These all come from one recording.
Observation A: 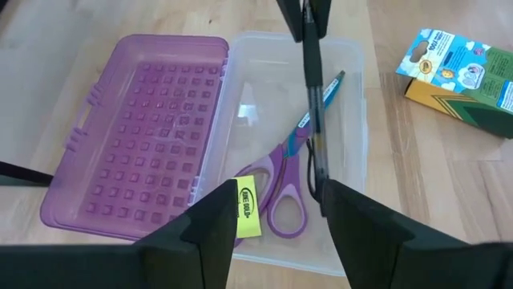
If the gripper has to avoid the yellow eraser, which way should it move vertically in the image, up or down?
up

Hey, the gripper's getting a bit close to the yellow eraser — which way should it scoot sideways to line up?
left

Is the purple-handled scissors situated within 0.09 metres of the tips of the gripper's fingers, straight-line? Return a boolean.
False

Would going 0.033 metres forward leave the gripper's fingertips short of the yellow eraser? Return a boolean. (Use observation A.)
True

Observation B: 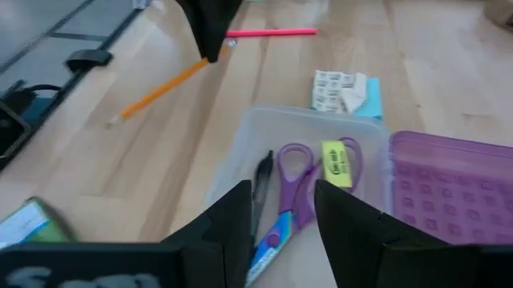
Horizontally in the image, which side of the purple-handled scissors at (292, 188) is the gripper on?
left

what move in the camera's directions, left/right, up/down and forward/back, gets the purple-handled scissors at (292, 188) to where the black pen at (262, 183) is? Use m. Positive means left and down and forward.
[0.025, -0.003, 0.008]

